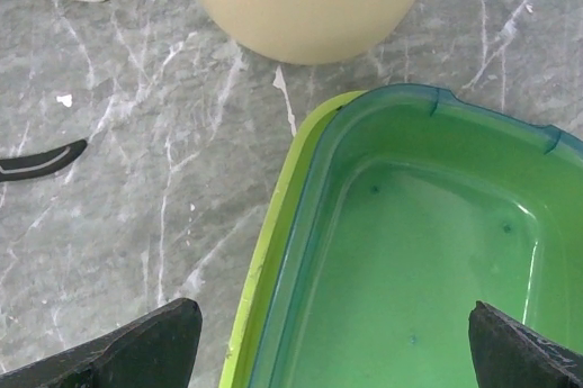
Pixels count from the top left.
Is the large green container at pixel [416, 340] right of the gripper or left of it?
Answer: right
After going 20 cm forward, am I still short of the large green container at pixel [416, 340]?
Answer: no
